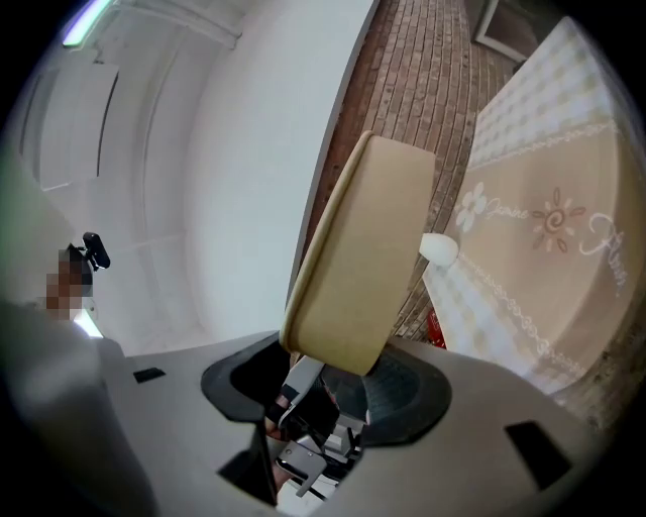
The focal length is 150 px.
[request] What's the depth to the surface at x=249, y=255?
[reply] 110.4 centimeters
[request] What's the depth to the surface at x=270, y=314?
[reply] 120.8 centimeters
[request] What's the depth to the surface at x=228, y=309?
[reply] 149.9 centimeters
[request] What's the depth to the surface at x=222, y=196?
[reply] 106.3 centimeters
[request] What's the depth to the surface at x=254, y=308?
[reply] 127.3 centimeters
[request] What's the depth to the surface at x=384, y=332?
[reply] 6.5 centimeters
